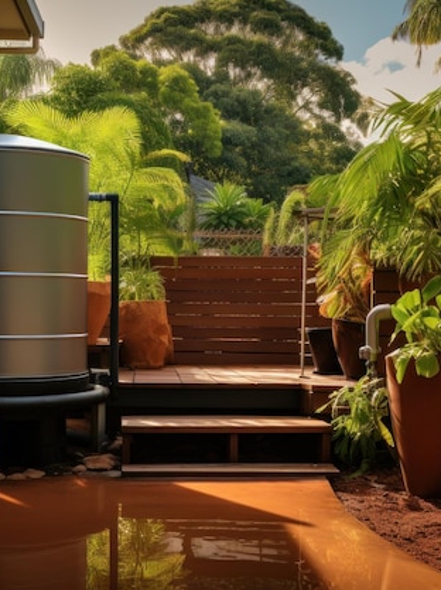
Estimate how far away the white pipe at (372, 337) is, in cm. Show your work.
Opposite edges: (388, 303), (367, 363)
Actual size ≈ 33.4 cm
Size in the image = √((388 − 367)² + (363 − 303)²) = 64 px
Focal length ≈ 950 px
Distance = focal length × actual size / size in the image = 950 × 33.4 / 64 = 495.8 cm
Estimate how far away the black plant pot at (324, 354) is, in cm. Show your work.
Opposite edges: (319, 327), (329, 375)
Actual size ≈ 34.6 cm
Size in the image = √((329 − 319)² + (375 − 327)²) = 49 px
Distance = focal length × actual size / size in the image = 950 × 34.6 / 49 = 670.8 cm
